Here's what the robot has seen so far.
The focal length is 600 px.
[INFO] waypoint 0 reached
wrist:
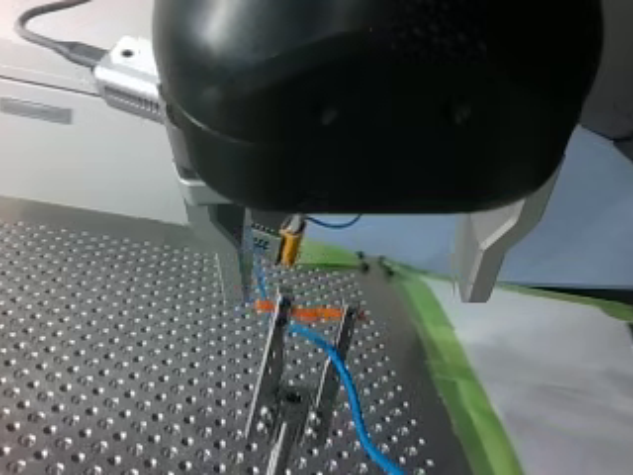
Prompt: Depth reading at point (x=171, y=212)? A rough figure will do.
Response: Looks like 45 in.

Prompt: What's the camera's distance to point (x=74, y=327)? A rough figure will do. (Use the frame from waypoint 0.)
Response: It's about 18 in away.

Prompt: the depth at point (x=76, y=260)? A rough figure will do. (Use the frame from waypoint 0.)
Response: Its depth is about 21 in.

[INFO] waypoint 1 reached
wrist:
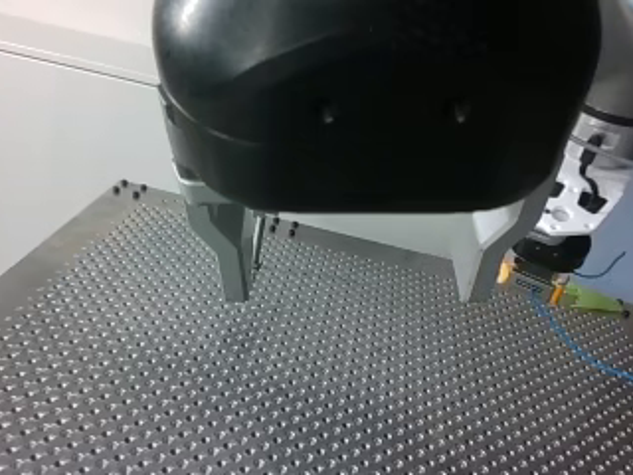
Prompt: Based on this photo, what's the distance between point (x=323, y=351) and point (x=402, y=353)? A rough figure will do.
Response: Around 4 in, point to point.

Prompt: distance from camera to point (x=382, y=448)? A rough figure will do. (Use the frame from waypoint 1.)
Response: Estimated at 22 in.

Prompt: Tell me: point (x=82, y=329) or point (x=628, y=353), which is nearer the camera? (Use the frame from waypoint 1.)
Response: Point (x=82, y=329) is nearer.

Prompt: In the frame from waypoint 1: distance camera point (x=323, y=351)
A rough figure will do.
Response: Around 26 in.

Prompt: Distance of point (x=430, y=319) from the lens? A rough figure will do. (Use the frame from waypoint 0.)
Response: That's 24 in.

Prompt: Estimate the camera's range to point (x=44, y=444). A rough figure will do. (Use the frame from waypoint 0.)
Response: Maybe 13 in.

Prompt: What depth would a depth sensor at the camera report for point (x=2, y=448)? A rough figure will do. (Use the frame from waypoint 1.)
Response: That's 18 in.

